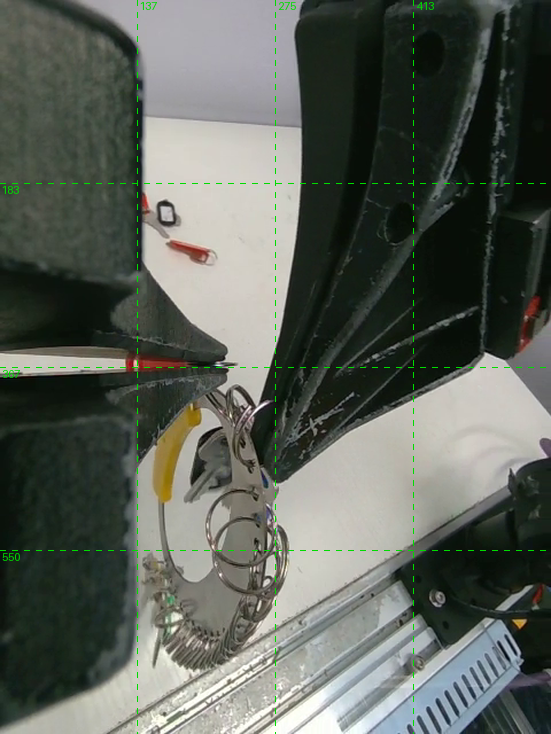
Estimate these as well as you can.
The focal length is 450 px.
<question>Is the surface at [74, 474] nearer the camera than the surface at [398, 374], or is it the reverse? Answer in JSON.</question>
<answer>{"result": "surface at [74, 474]"}</answer>
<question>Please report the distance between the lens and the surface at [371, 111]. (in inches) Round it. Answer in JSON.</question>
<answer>{"result_in": 4}</answer>
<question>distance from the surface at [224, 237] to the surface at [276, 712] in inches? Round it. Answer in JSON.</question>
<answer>{"result_in": 20}</answer>
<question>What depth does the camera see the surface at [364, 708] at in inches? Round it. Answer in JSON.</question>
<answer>{"result_in": 13}</answer>
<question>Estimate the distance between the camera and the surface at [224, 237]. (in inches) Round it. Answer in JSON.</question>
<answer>{"result_in": 23}</answer>
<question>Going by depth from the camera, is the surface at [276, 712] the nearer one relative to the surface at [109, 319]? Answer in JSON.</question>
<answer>{"result": false}</answer>
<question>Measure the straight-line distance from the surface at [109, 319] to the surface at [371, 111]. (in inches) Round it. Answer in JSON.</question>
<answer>{"result_in": 4}</answer>
